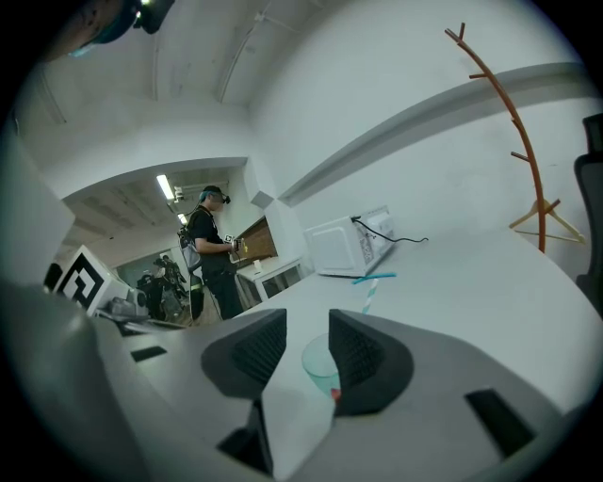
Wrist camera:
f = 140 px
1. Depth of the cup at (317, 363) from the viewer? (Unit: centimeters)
About 15.2 centimeters from the camera.
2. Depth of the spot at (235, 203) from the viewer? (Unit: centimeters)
About 327.6 centimeters from the camera.
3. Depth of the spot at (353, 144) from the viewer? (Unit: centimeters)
About 86.4 centimeters from the camera.
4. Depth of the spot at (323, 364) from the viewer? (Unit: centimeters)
About 14.8 centimeters from the camera.
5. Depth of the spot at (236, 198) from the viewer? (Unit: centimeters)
About 307.4 centimeters from the camera.
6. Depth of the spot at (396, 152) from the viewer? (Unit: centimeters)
About 75.5 centimeters from the camera.
